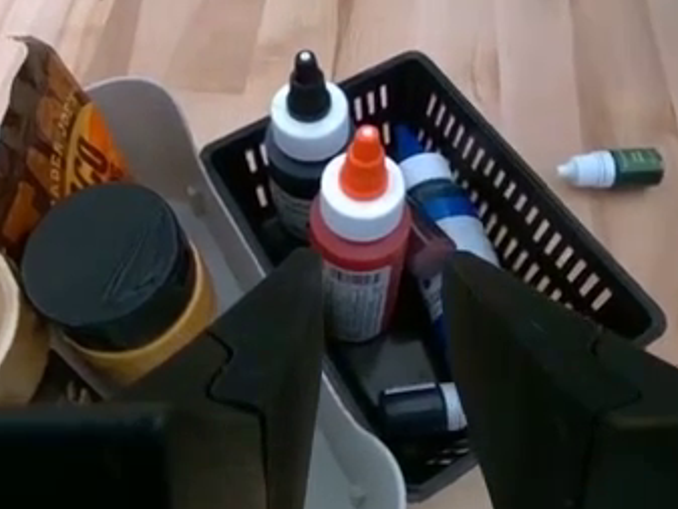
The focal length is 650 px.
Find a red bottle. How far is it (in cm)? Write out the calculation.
Location: (359, 216)
Opposite edges: (310, 233), (407, 233)
Apparent span = 407 − 310 = 97 px
True span ≈ 3.3 cm
Depth = focal length × true span / apparent span = 650 × 3.3 / 97 = 22.1 cm
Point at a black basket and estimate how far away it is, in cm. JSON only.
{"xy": [405, 93], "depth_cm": 30.7}
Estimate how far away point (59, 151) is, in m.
0.212
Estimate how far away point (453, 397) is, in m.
0.246
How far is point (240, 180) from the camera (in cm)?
28.3
